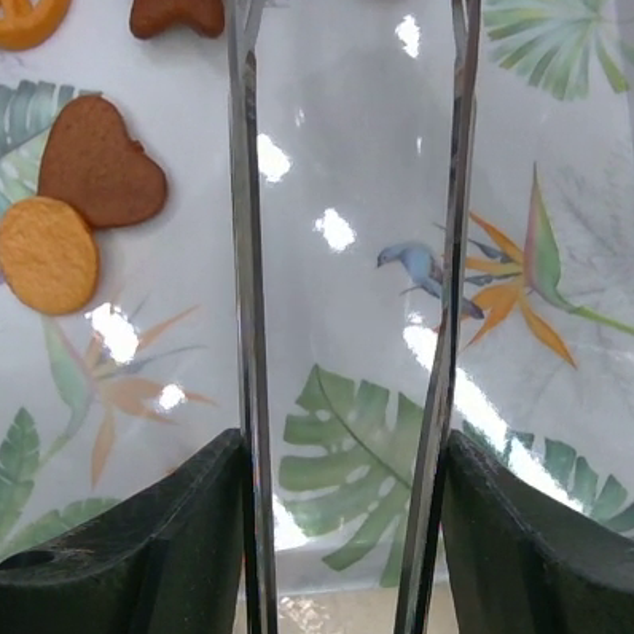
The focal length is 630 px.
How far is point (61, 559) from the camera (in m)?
0.073
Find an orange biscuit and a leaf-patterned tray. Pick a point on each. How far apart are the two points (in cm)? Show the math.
Orange biscuit: at (48, 258), depth ≈ 22.9 cm
Leaf-patterned tray: at (16, 421), depth ≈ 24.0 cm
Gap across the image ≈ 6.3 cm
Depth gap = 24.0 - 22.9 = 1.1 cm
Total distance = √(gap across the image² + depth gap²) = √(6.3² + 1.1²) = 6.4 cm
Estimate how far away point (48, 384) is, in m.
0.240
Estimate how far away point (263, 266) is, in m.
0.236
